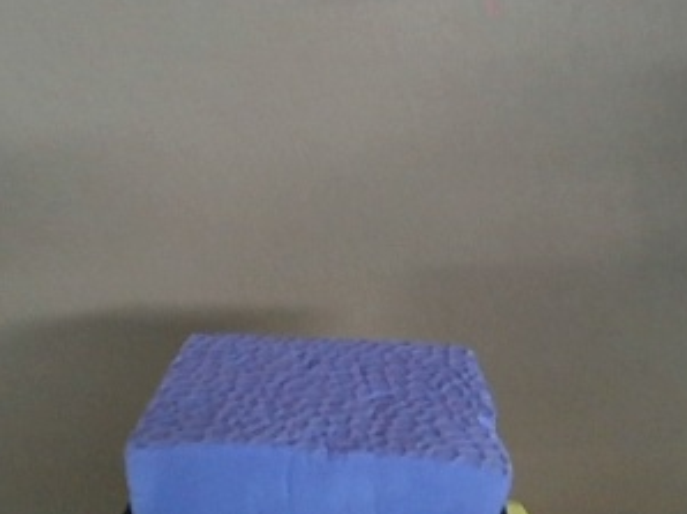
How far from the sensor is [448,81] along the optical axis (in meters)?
0.253

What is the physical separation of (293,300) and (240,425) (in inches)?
5.04

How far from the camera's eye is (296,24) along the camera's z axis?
244 millimetres

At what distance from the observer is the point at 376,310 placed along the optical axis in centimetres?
27.0

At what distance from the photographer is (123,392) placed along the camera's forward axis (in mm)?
268

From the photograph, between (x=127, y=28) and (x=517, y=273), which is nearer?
(x=127, y=28)

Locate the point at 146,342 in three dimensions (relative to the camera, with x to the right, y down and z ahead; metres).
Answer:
(-0.057, 0.025, 0.264)

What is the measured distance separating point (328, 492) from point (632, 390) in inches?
7.17

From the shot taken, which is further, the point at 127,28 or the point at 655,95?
the point at 655,95

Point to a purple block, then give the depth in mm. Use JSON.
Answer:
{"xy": [316, 471], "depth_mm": 132}

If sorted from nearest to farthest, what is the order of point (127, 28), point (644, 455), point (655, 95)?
point (127, 28), point (655, 95), point (644, 455)

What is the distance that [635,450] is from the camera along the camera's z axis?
29.3 cm

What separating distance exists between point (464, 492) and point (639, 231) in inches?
6.48

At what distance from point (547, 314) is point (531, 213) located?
3.3 centimetres

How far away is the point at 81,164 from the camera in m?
0.248

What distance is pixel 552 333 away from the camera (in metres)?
0.278

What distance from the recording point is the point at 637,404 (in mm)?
289

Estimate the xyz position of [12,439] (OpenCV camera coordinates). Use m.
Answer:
(-0.097, 0.054, 0.267)
